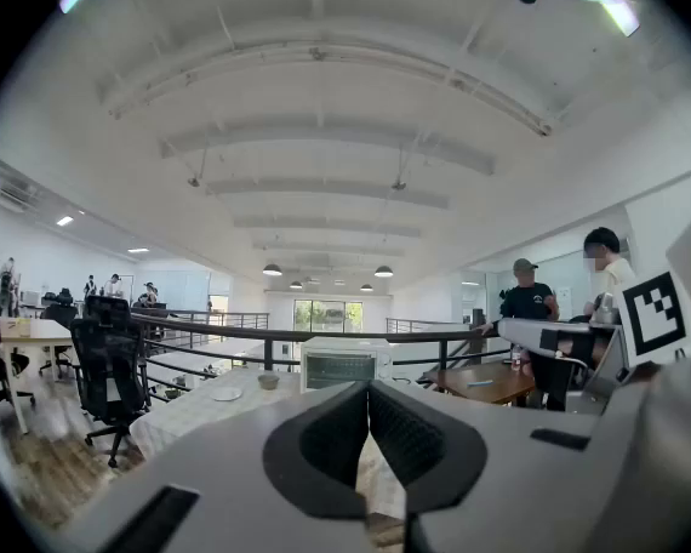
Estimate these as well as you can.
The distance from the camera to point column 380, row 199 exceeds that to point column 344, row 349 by 3.04 m.
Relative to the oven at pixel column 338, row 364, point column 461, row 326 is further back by 2.06 m.
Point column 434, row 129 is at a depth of 1.95 m.
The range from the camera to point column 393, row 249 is 5.94 m.
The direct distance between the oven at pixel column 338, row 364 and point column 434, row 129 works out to 2.96 m.
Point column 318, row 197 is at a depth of 3.94 m.
